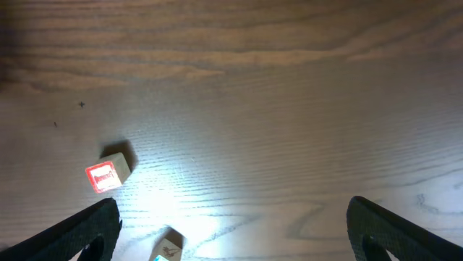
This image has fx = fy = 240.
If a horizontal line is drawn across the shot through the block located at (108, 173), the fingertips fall below it.
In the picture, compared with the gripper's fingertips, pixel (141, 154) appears higher.
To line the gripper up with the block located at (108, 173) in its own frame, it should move 12.7 cm to the left and 7.3 cm down.
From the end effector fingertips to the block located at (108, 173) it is 19.6 cm.
